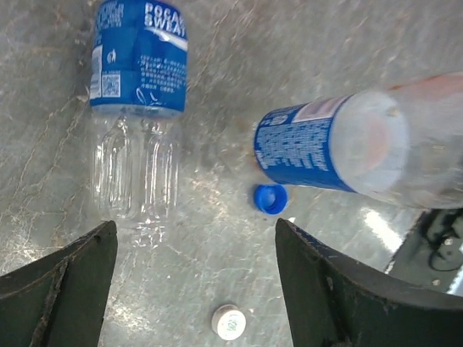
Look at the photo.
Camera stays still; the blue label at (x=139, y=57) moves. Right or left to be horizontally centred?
right
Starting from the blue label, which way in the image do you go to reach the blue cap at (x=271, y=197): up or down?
down
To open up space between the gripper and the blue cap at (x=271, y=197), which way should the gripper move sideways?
left
